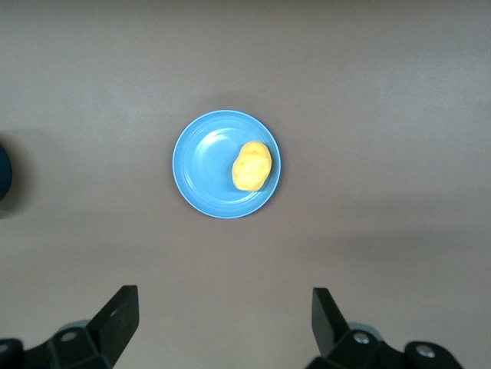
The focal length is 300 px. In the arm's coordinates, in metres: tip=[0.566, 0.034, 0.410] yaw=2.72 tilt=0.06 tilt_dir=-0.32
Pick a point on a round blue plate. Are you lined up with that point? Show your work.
Round blue plate: at (207, 149)
Going straight down, the gripper lands at: (251, 191)
Gap right in the picture ≈ -0.083 m
Gap up in the picture ≈ 0.079 m
Picture right, in the arm's axes = (cos(yaw), sin(yaw)) = (cos(2.72), sin(2.72)) = (-0.912, 0.409)
Picture up, in the arm's axes = (-sin(yaw), cos(yaw)) = (-0.409, -0.912)
Move = gap right × picture right + gap up × picture up = -0.083 × (-0.912, 0.409) + 0.079 × (-0.409, -0.912) = (0.043, -0.106) m
New position = tip + move = (0.566, 0.034) + (0.043, -0.106) = (0.609, -0.072) m
Distance to move = √(0.043² + (-0.106)²) = 0.114 m
Lined up (within 0.02 m)? 0.114 ≥ 0.02, so no
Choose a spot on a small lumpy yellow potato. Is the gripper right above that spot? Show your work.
Small lumpy yellow potato: at (251, 168)
Going straight down, the gripper lands at: (251, 191)
Gap right in the picture ≈ 0.001 m
Gap up in the picture ≈ 0.045 m
Picture right, in the arm's axes = (cos(yaw), sin(yaw)) = (cos(2.72), sin(2.72)) = (-0.912, 0.409)
Picture up, in the arm's axes = (-sin(yaw), cos(yaw)) = (-0.409, -0.912)
Move = gap right × picture right + gap up × picture up = 0.001 × (-0.912, 0.409) + 0.045 × (-0.409, -0.912) = (-0.019, -0.041) m
New position = tip + move = (0.566, 0.034) + (-0.019, -0.041) = (0.547, -0.007) m
Distance to move = √((-0.019)² + (-0.041)²) = 0.045 m
Lined up (within 0.02 m)? 0.045 ≥ 0.02, so no
